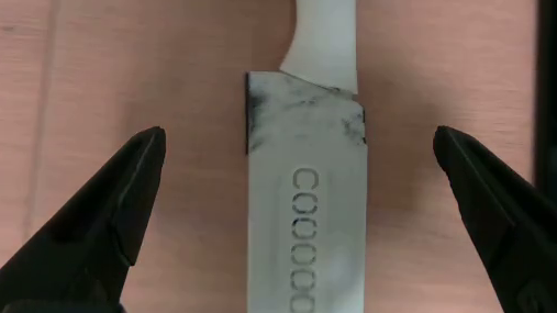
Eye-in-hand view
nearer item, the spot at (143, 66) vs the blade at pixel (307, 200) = blade at pixel (307, 200)
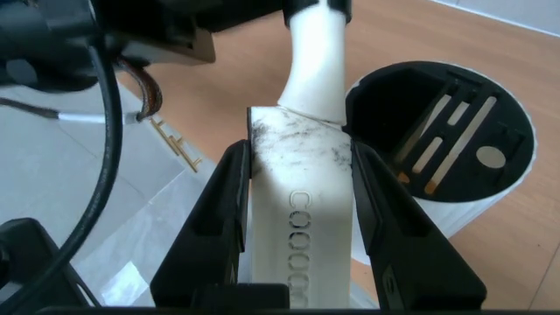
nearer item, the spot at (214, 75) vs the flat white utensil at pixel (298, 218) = flat white utensil at pixel (298, 218)
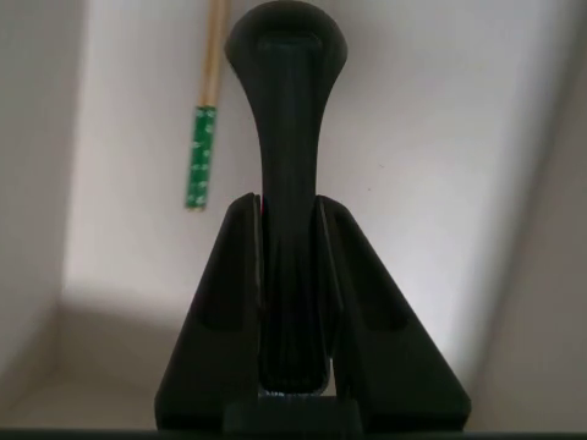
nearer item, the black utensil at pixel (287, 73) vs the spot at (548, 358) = black utensil at pixel (287, 73)
